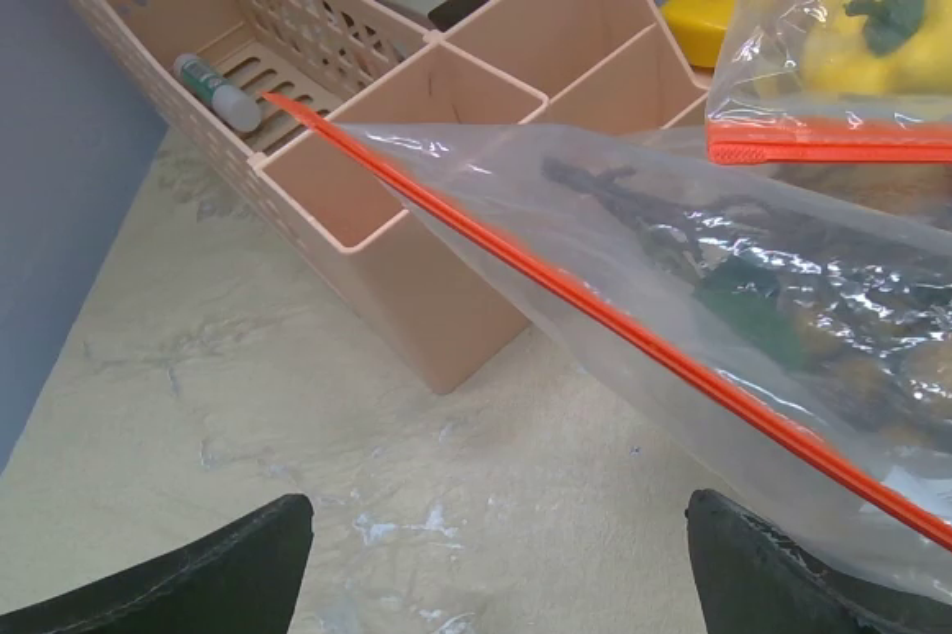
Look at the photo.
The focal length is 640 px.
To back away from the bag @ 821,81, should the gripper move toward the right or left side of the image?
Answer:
Left
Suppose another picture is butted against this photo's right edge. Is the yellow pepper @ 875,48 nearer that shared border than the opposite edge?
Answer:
Yes
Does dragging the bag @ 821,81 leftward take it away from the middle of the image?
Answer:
No
